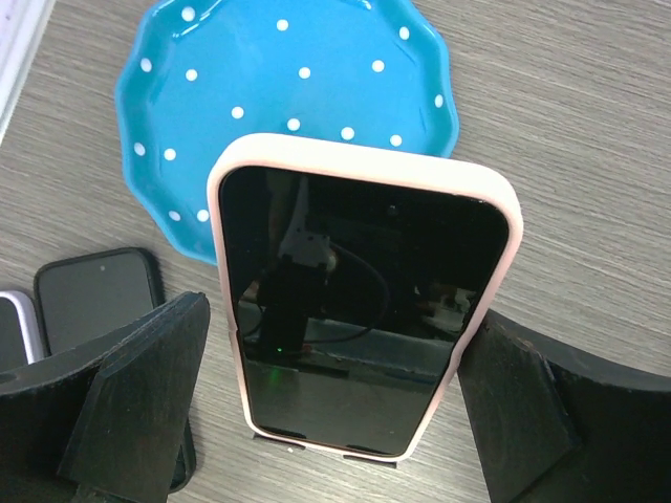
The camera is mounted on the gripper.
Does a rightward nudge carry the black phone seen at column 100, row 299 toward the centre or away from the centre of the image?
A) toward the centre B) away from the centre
A

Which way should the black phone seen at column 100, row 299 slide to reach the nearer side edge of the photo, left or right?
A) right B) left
B

